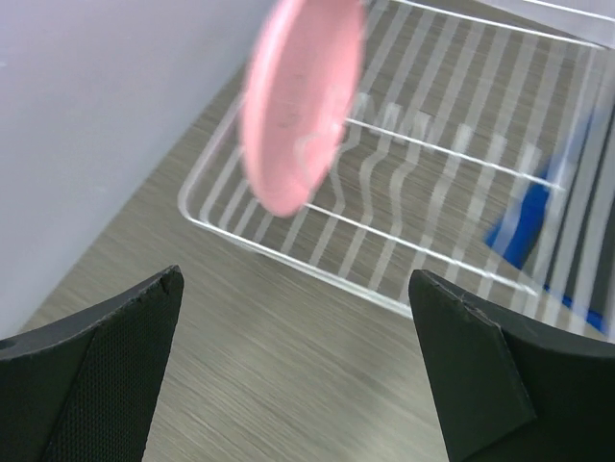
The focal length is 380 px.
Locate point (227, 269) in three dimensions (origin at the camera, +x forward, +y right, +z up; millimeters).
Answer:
(379, -82, -36)

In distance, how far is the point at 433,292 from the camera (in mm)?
126

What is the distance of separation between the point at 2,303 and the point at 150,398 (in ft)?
1.164

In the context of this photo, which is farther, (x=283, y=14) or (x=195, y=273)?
(x=195, y=273)

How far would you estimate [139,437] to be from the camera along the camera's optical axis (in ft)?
0.360

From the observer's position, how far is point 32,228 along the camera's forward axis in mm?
356

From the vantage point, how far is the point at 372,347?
0.343 meters

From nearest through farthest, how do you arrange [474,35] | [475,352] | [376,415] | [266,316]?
[475,352]
[376,415]
[266,316]
[474,35]

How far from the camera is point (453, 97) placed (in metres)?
0.428

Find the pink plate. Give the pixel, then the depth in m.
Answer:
[302,106], 0.329 m

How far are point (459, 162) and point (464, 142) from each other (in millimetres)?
25

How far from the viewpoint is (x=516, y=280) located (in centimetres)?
35.2

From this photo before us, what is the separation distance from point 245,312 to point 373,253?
13.7 centimetres

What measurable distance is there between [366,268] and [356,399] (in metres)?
0.119

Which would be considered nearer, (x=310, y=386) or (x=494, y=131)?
(x=310, y=386)

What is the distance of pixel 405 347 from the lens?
340 mm

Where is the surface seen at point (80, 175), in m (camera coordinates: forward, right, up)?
(0.375, -0.229, 0.057)

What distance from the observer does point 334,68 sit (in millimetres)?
346
